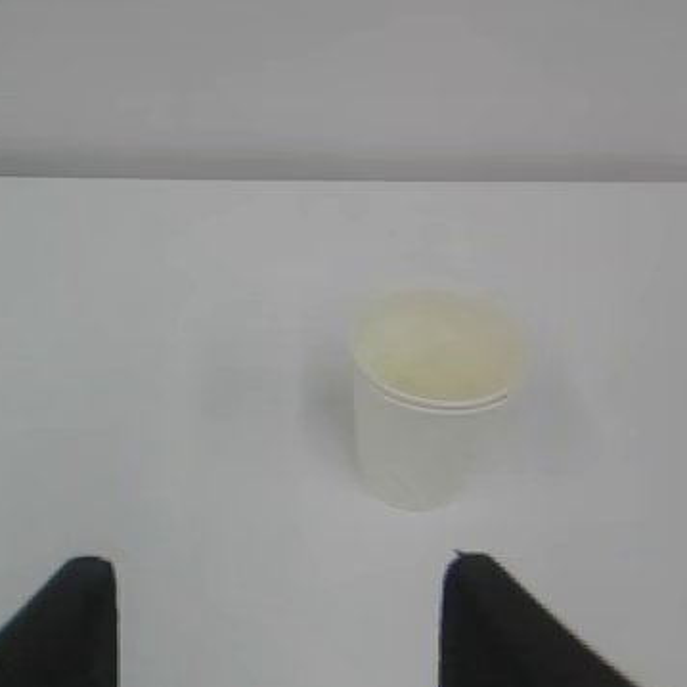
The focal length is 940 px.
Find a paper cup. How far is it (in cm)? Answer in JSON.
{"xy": [439, 353], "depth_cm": 41.1}
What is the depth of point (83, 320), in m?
0.506
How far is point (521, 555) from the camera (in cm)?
41.6
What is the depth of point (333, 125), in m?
0.594
